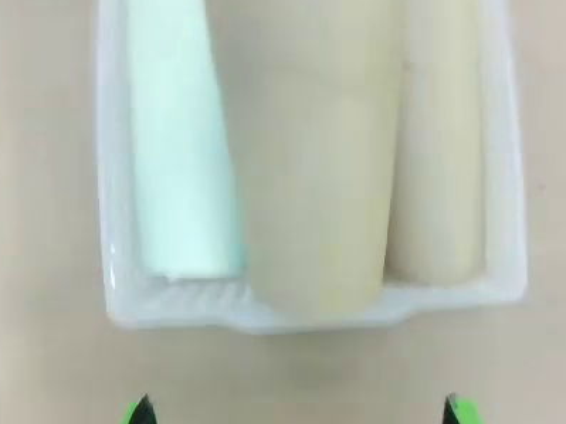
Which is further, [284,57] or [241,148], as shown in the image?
[241,148]

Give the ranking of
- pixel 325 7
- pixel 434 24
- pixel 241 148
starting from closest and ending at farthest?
pixel 325 7, pixel 241 148, pixel 434 24

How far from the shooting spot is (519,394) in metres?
0.307

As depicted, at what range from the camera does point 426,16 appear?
0.237m

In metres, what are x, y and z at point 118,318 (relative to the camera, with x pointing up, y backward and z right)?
(-0.067, -0.318, -0.107)

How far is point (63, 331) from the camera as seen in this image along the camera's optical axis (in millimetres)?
318

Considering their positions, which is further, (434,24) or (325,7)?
(434,24)

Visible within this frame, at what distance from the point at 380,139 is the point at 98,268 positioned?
0.205 meters

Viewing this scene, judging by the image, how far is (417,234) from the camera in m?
0.254

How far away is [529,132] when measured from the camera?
1.049ft

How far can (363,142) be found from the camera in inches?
8.14

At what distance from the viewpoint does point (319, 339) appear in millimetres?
313

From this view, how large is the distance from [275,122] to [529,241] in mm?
206

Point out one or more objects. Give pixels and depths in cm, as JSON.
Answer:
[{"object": "basket", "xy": [175, 304], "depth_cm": 31.7}, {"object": "mint cup", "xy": [176, 132], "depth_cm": 24.0}]

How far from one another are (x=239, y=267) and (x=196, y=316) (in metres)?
0.077

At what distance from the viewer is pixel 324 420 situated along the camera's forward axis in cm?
30.9

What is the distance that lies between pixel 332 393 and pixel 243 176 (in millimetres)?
164

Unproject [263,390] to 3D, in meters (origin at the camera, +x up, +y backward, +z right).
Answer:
(-0.112, -0.312, -0.013)
